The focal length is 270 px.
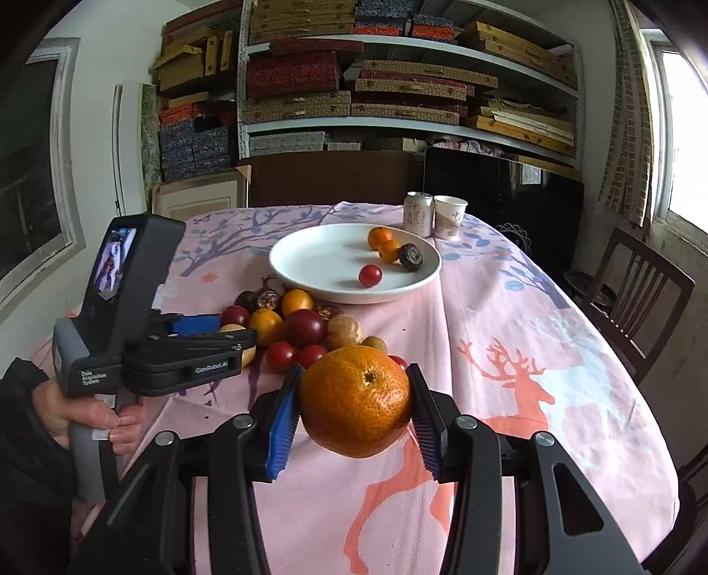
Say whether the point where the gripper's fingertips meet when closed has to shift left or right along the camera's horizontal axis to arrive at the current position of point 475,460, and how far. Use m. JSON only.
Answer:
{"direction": "right", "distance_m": 0.029}

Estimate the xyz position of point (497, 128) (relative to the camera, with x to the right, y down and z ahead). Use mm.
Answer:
(693, -852, 1005)

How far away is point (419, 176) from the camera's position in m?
1.194

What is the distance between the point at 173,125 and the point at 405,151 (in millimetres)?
1372

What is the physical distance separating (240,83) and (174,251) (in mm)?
1435

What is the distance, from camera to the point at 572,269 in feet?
4.051

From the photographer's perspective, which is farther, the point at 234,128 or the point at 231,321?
the point at 234,128

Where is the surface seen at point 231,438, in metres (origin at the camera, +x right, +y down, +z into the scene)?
(-0.035, 0.038, 0.064)

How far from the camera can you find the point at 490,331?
294mm

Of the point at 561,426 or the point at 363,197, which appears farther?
the point at 363,197

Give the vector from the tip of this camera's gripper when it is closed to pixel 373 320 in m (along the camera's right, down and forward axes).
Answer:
(0.019, -0.015, 0.190)

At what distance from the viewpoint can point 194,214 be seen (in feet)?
4.026

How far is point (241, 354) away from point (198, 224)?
653mm

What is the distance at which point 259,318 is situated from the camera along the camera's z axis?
0.871 ft

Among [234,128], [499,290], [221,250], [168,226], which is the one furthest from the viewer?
[234,128]

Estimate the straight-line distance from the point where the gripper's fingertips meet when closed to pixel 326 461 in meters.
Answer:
0.091

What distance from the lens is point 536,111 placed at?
1010 mm

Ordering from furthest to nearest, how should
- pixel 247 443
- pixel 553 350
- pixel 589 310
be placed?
pixel 589 310 → pixel 553 350 → pixel 247 443

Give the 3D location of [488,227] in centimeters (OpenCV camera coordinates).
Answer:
(34.0, -19.1, 62.2)

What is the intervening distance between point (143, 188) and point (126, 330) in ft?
5.473

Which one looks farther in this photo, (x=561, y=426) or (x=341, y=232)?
(x=341, y=232)

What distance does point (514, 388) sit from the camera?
0.733 feet

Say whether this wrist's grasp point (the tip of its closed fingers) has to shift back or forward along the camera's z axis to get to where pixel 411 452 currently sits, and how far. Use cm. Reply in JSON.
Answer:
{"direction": "forward", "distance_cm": 4.8}

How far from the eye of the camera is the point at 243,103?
1019 millimetres

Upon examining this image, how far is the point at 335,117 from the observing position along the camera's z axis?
108.8 cm

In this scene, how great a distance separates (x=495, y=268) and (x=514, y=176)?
1.010 m

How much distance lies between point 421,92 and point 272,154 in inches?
31.27
